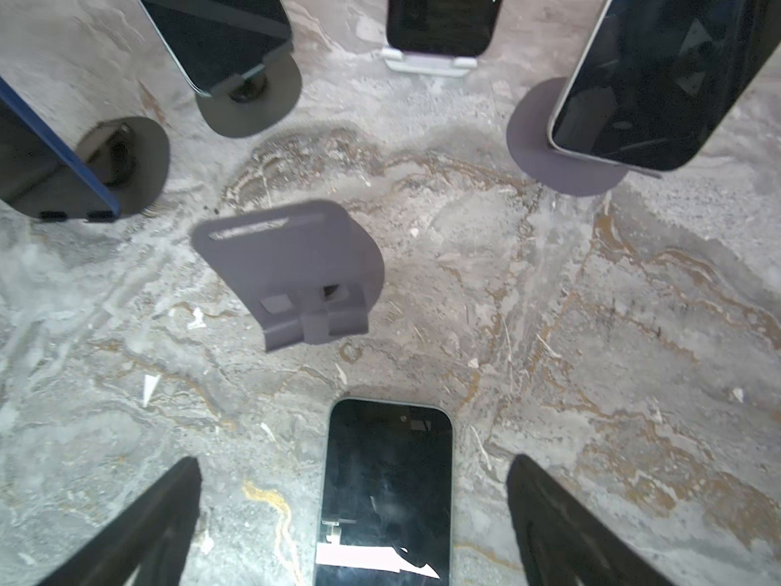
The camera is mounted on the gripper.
Is the gap between the fingertips and the phone at x=389, y=486 smaller than 4 cm? True or false? Answer: False.
What forward distance along the tool axis separates the fingertips from the empty stand at x=286, y=274 (centimeters)? Leave out the unit. Answer: 6.8
Measure the sideways offset of the empty stand at x=286, y=274 from the jaws. (Unit: centimeters) Answer: 2.7 left
